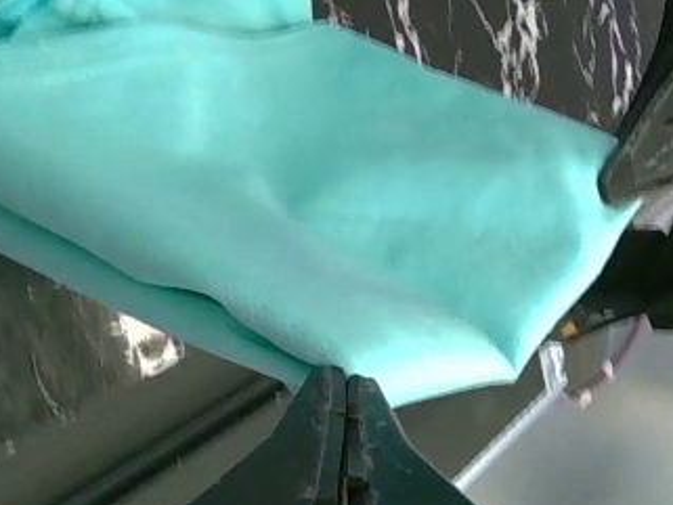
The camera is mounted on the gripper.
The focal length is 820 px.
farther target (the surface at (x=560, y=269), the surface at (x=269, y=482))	The surface at (x=560, y=269)
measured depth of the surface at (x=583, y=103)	24.5 inches
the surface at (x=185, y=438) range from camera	14.3 inches
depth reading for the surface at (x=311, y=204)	11.2 inches
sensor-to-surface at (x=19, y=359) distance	11.9 inches
